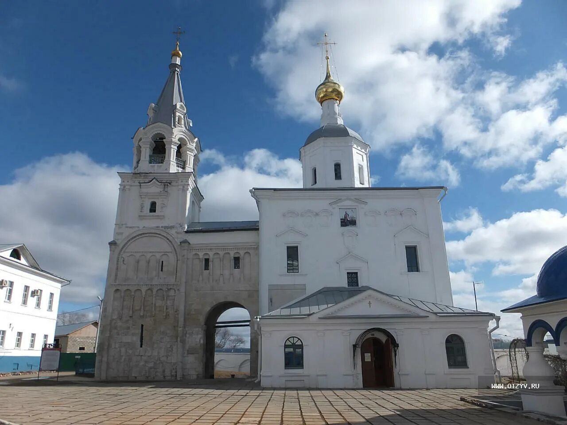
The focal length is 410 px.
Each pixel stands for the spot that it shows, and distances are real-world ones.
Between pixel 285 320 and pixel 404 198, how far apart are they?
1061 centimetres

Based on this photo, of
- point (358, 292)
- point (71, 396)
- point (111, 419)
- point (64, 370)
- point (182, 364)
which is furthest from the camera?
point (64, 370)

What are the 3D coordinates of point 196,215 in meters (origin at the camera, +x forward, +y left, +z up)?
(27.64, 5.85, -0.19)

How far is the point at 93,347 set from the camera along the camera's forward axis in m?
41.4

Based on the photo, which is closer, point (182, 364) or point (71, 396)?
point (71, 396)

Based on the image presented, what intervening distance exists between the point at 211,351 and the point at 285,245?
882 cm

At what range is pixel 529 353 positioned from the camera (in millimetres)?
10430

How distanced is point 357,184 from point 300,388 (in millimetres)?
13528

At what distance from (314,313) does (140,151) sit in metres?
16.4

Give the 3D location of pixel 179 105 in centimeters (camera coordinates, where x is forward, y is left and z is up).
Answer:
(2775, 701, 718)

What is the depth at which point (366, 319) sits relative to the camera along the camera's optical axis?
17.1m

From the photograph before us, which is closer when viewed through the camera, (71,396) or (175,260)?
(71,396)

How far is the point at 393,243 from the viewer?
22.5 meters

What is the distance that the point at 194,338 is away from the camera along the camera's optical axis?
74.8 ft

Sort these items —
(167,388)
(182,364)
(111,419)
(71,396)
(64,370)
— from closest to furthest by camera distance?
(111,419) < (71,396) < (167,388) < (182,364) < (64,370)

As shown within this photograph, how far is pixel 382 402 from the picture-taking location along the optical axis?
11703 mm

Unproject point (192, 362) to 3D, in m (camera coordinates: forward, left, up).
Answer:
(22.44, 4.97, -8.17)

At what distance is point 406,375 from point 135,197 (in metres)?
18.3

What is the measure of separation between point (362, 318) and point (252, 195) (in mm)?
9780

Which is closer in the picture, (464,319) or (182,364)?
(464,319)

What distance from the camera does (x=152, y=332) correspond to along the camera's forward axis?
2309cm

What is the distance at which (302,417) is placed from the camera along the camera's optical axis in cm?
891

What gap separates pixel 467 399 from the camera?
11984 millimetres
